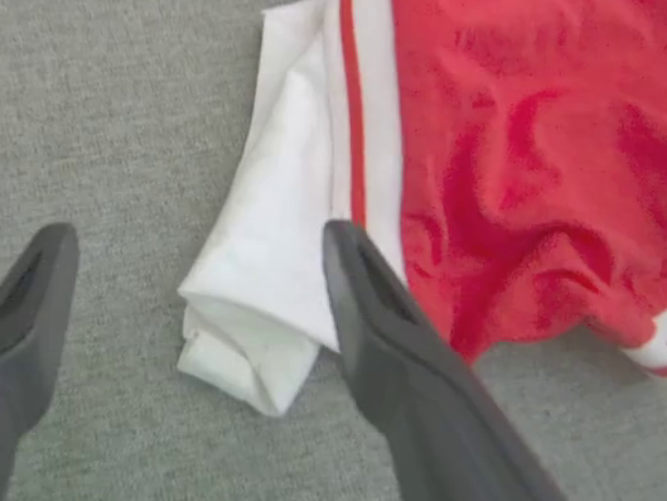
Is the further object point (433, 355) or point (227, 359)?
point (227, 359)

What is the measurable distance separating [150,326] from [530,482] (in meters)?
0.104

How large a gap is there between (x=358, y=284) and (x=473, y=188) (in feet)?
0.265

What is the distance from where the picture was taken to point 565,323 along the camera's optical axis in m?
0.159

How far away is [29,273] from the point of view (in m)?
0.084

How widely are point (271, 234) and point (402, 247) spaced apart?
0.033m

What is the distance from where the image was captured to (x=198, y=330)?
14.7 centimetres

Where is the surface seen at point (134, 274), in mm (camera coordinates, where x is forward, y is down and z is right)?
(152, 6, -50)

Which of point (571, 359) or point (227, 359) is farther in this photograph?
point (571, 359)

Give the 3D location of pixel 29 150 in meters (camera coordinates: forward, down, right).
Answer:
(0.154, -0.027, -0.082)

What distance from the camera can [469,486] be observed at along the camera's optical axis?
0.223ft

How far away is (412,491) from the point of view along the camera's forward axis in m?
0.076

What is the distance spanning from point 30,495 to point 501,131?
14.4 centimetres

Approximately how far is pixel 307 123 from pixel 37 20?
9.1 cm

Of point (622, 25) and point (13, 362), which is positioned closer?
point (13, 362)

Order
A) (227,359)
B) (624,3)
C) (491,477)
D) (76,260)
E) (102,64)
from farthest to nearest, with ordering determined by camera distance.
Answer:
(624,3) → (102,64) → (227,359) → (76,260) → (491,477)

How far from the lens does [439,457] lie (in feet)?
0.236

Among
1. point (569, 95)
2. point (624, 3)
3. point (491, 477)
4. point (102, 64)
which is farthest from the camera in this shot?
point (624, 3)

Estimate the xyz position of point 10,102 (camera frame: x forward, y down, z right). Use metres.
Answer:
(0.157, -0.042, -0.090)

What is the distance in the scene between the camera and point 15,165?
15.2 cm

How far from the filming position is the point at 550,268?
0.162 metres

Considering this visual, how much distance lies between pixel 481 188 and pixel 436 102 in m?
0.024

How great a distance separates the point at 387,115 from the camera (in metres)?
0.158
